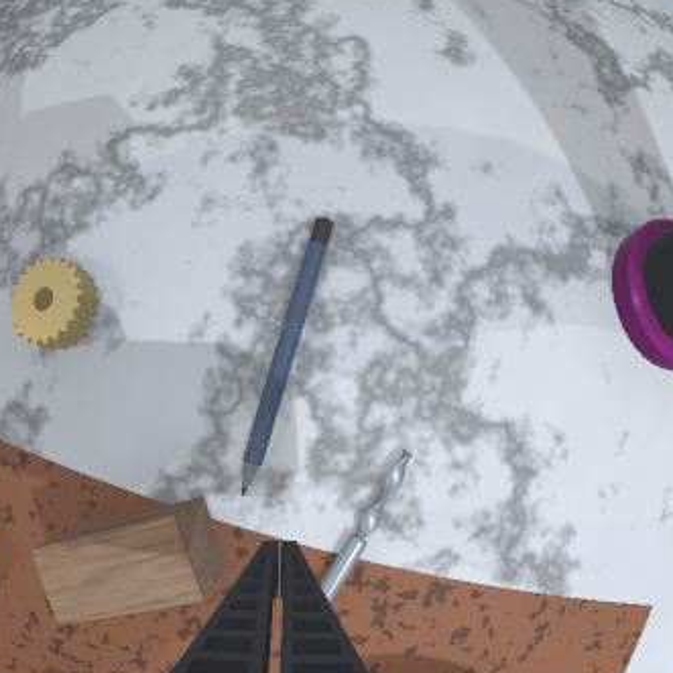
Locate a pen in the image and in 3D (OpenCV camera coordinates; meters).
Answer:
(285, 350), at (-0.024, 0.007, 0.216)

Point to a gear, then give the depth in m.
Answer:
(66, 308), 0.206 m

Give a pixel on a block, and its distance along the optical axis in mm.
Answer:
(133, 564), 159 mm

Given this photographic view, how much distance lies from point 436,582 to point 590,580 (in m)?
0.10

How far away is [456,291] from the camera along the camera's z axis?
233 mm

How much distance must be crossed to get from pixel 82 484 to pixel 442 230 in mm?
237

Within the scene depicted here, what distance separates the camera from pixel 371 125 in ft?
0.82

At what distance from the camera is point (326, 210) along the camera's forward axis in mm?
240

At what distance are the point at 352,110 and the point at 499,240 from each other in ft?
0.37

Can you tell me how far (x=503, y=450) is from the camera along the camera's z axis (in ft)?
0.72

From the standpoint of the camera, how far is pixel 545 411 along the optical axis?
0.733 feet

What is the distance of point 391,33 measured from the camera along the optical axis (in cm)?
26.6

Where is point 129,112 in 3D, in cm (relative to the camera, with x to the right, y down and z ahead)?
(-12.8, -14.8, 25.2)

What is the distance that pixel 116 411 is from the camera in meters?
0.22

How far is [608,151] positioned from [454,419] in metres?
0.21

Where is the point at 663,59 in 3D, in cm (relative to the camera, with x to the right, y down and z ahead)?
(28.5, -24.2, 27.8)

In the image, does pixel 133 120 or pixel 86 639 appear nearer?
pixel 86 639

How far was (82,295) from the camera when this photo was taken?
0.21 meters
